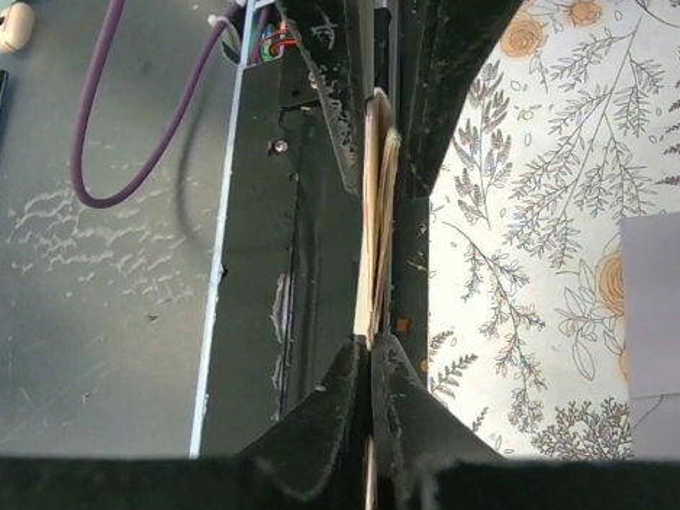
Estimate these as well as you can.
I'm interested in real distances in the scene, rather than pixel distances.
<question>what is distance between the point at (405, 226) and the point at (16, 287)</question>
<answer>Roughly 0.358 meters.</answer>
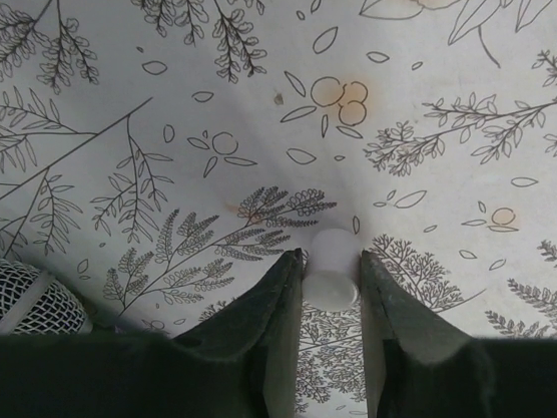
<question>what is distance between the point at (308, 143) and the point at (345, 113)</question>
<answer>Roughly 0.015 meters.</answer>
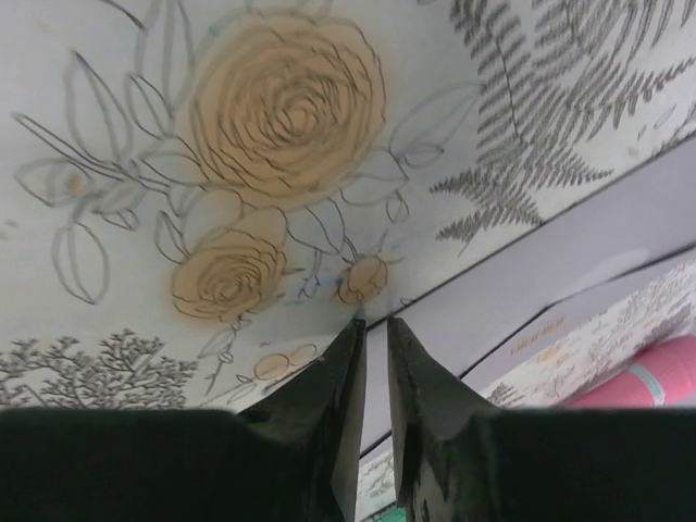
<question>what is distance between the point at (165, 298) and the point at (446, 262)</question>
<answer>Roughly 0.083 meters.</answer>
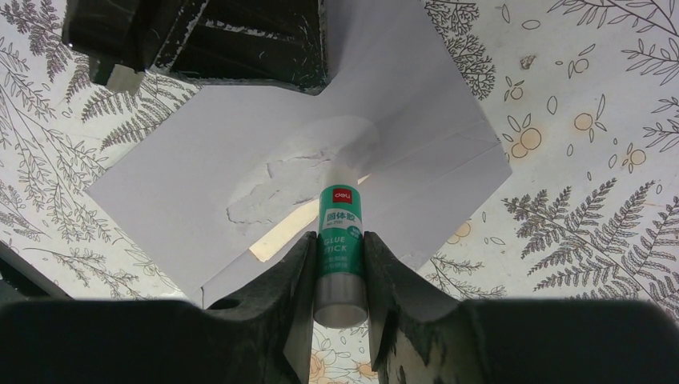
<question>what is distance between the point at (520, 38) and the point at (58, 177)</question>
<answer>Roughly 0.277 meters.</answer>
